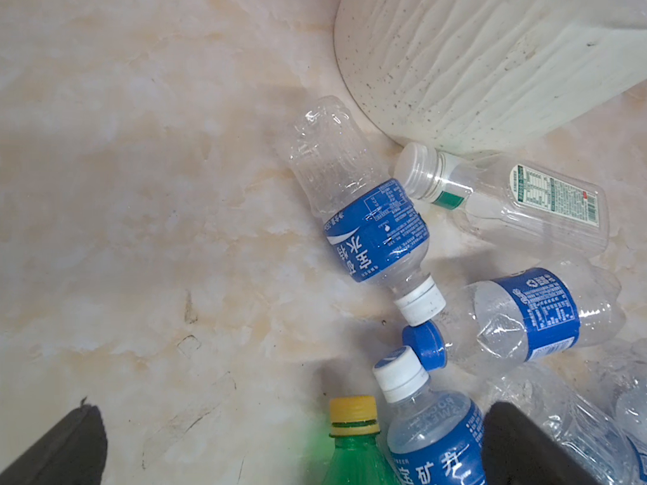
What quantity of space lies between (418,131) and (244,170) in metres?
0.146

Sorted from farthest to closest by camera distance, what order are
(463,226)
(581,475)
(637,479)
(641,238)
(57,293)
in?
(641,238)
(463,226)
(637,479)
(57,293)
(581,475)

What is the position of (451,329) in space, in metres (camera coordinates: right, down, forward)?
(0.087, 0.054, 0.312)

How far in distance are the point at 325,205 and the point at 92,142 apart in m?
0.178

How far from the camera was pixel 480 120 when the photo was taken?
1.032 ft

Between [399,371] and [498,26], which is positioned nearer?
[498,26]

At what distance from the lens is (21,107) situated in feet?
0.939

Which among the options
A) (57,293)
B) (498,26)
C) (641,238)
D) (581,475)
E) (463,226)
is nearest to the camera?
(581,475)

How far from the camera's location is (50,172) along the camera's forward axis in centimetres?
28.3

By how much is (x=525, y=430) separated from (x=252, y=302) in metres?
0.236

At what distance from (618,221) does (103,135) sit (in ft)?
1.539

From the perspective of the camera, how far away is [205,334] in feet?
0.962

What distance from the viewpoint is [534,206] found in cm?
33.2

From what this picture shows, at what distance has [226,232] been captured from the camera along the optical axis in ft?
1.028

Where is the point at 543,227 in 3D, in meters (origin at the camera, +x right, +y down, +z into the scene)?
(0.165, -0.013, 0.337)

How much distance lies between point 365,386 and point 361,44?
24.4 centimetres

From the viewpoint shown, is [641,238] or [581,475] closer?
[581,475]

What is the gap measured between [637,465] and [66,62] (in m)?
0.473

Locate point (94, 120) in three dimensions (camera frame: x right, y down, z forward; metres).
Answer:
(-0.173, -0.086, 0.301)

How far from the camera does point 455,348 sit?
31.1 cm

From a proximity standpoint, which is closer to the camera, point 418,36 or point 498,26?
point 498,26

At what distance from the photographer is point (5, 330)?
25.6 centimetres

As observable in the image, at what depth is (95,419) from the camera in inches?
3.69
